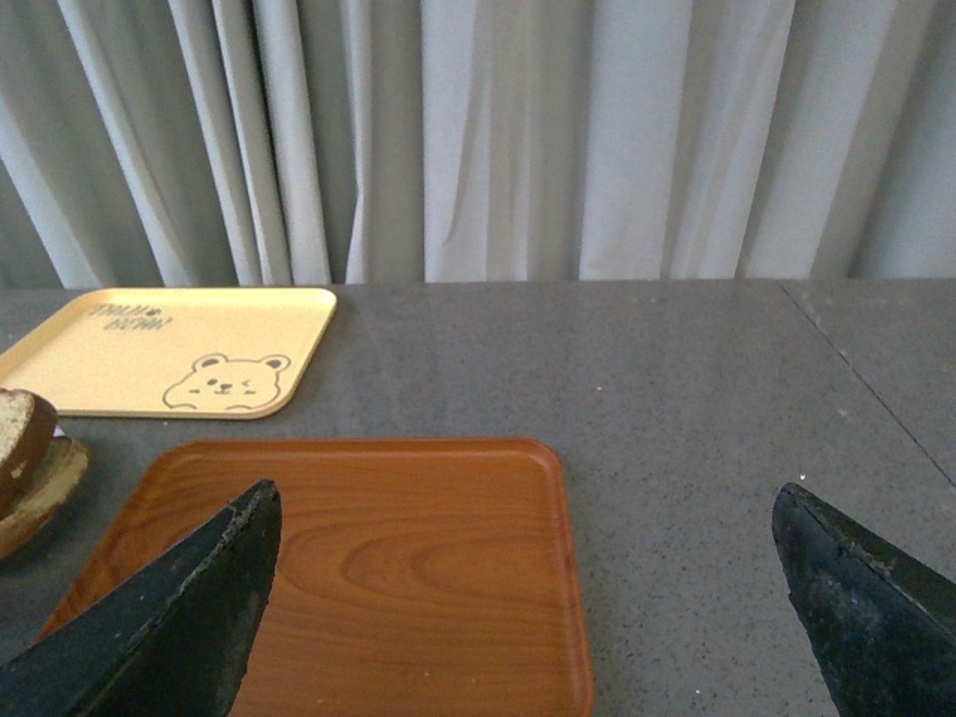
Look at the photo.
How far away along the pointing direction is the bread near (51, 484) from the gripper fingertips? Roughly is fine.
about 20 cm

what's the side-to-side gap from the fingers to the bread near (51, 484)
Roughly is fine.
28 cm left

